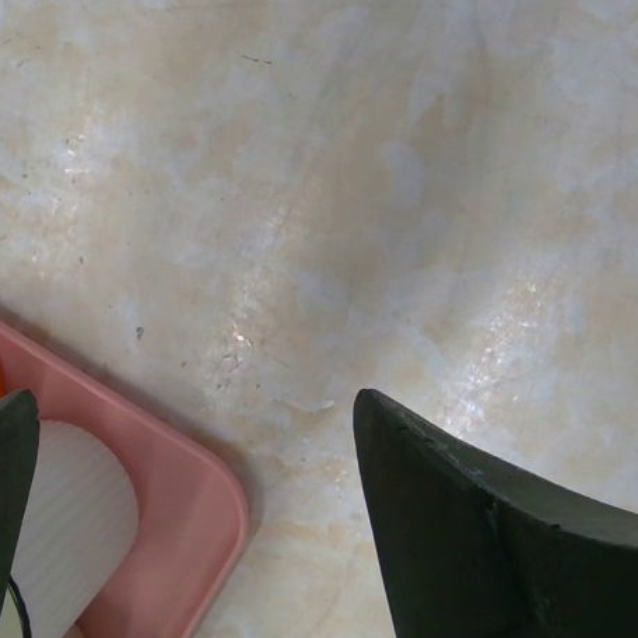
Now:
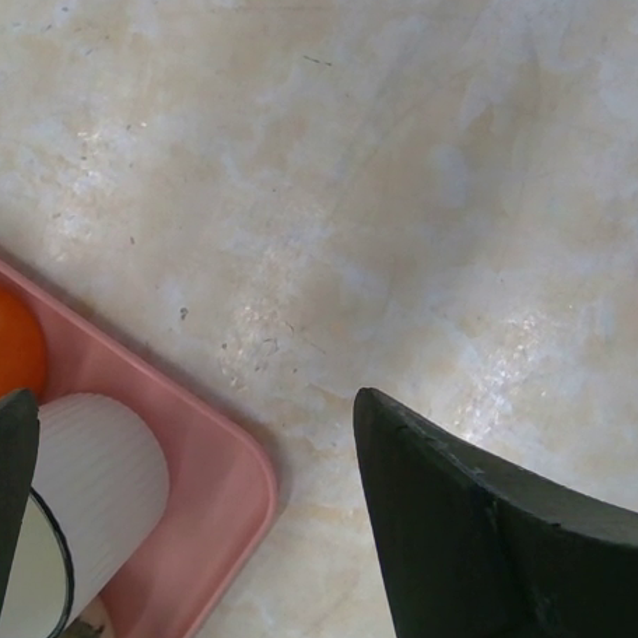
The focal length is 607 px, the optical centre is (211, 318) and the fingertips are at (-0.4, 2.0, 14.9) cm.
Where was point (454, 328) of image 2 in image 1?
[418, 333]
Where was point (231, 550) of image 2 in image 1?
[207, 573]
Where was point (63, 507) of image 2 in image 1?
[31, 541]
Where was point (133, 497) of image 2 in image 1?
[101, 526]
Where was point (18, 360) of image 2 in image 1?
out of view
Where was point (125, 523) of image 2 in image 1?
[94, 554]
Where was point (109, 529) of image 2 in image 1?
[78, 560]
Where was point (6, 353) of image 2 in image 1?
out of view
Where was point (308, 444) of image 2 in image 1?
[277, 461]
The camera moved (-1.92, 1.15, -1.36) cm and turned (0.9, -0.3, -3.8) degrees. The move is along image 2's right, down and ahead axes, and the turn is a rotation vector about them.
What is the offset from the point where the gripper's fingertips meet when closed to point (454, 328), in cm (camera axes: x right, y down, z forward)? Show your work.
Match in image 1: (418, 333)
Lens distortion: small
With the camera's turn undone = (418, 333) rotated by (-0.9, 0.3, 3.8) degrees = (420, 356)
Shift in x = 420 - 454 = -34 px
Pixels from centre = 420 - 211 = 209 px
Depth = (focal length · move right - pixels from centre · move ahead) / shift = (607 · (-1.92) - 209 · (-1.36)) / (-34) = (-1165.44 - (-284.24)) / (-34) = -881.2 / (-34) = 25.9 cm
Right of the camera = (x - centre x) · depth / focal length = (454 - 211) · 25.9 / 607 = 10.4 cm
Down from the camera = (y - centre y) · depth / focal length = (328 - 318) · 25.9 / 607 = 0.4 cm
From the fingertips = (right, down, depth) - fingertips = (10.4, 0.4, 25.9) - (-0.4, 2.0, 14.9) = (10.8, -1.6, 11.0) cm
Between the fingers? no
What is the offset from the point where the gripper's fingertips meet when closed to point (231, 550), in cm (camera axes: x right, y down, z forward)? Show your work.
Match in image 1: (207, 573)
Lens distortion: small
With the camera's turn undone = (207, 573) rotated by (-0.9, 0.3, 3.8) degrees = (193, 584)
Shift in x = 193 - 231 = -38 px
Pixels from centre = 193 - 211 = -18 px
Depth = (focal length · move right - pixels from centre · move ahead) / shift = (607 · (-1.92) - (-18) · (-1.36)) / (-38) = (-1165.44 - 24.48) / (-38) = -1189.92 / (-38) = 31.3 cm
Right of the camera = (x - centre x) · depth / focal length = (231 - 211) · 31.3 / 607 = 1.0 cm
Down from the camera = (y - centre y) · depth / focal length = (550 - 318) · 31.3 / 607 = 12.0 cm
From the fingertips = (right, down, depth) - fingertips = (1.0, 12.0, 31.3) - (-0.4, 2.0, 14.9) = (1.4, 10.0, 16.4) cm
Between the fingers? no
